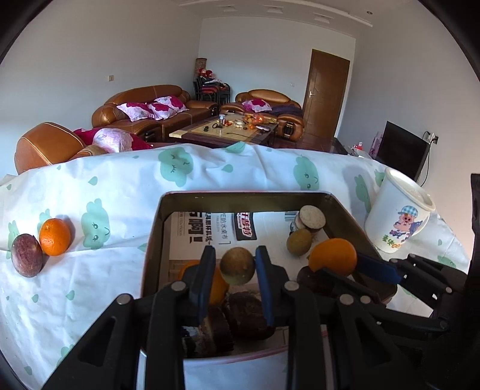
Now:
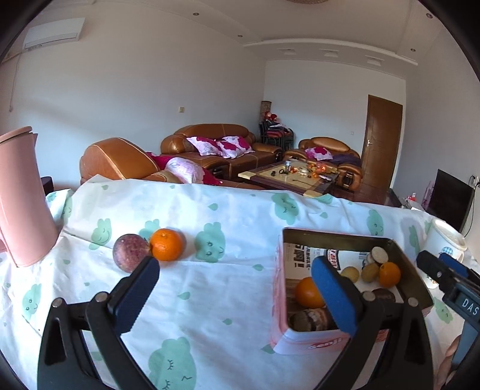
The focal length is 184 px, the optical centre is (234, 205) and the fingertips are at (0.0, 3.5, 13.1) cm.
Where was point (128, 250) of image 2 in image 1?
[18, 254]
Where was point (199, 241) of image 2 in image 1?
[85, 224]
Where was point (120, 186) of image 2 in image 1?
[20, 181]
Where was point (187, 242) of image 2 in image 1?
[76, 228]
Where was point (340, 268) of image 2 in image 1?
[255, 236]
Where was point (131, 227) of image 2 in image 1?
[31, 223]
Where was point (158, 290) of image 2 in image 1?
[51, 291]
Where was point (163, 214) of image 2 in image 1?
[52, 201]
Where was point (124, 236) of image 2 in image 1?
[15, 240]
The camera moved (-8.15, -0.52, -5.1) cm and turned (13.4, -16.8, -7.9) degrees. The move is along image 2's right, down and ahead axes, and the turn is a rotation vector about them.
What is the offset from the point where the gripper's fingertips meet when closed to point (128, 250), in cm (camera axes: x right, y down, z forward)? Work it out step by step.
Match in image 1: (18, 254)
Lens distortion: too large to triangulate
Estimated depth: about 18.3 cm
Right of the camera: about -12.3 cm
Down from the camera: about 5.2 cm
Offset = (right, down, depth) - fingertips = (-12.3, 5.2, 18.3) - (0.0, 3.5, 13.1) = (-12.3, 1.7, 5.2) cm
If I closed now, would that point be between the fingertips? no
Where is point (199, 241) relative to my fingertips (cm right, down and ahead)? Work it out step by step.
Match in image 1: (85, 224)
Lens distortion: too large to triangulate
Estimated depth: about 25.8 cm
Right of the camera: about -5.0 cm
Down from the camera: about 5.2 cm
Offset = (right, down, depth) - fingertips = (-5.0, 5.2, 25.8) - (0.0, 3.5, 13.1) = (-5.0, 1.7, 12.7) cm
If I closed now, would that point be between the fingertips? no
